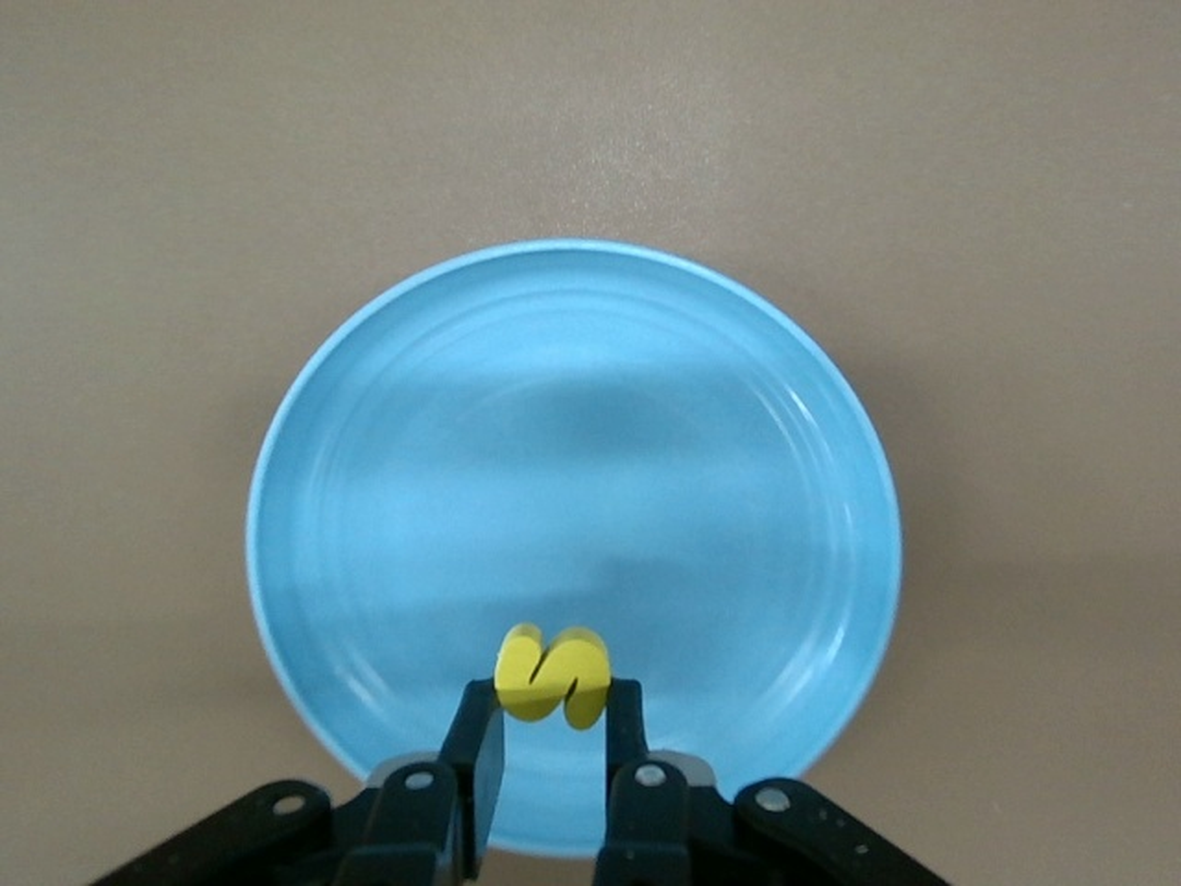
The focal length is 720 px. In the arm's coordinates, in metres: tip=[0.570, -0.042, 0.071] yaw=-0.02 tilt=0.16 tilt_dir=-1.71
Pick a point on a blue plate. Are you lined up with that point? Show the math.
Blue plate: pixel (560, 434)
Going straight down, the gripper lands at: (568, 588)
Gap right in the image ≈ -0.002 m
Gap up in the image ≈ 0.051 m
Image right, in the arm's axes = (cos(yaw), sin(yaw)) = (cos(-0.02), sin(-0.02)) = (1.000, -0.020)
Image up, in the arm's axes = (-sin(yaw), cos(yaw)) = (0.020, 1.000)
Move = gap right * image right + gap up * image up = -0.002 * (1.000, -0.020) + 0.051 * (0.020, 1.000) = (-0.001, 0.051) m
Goal = tip + move = (0.570, -0.042) + (-0.001, 0.051) = (0.569, 0.009) m
Length of the move = sqrt((-0.001)^2 + 0.051^2) = 0.051 m
Lined up (within 0.02 m)? 0.051 >= 0.02, so no
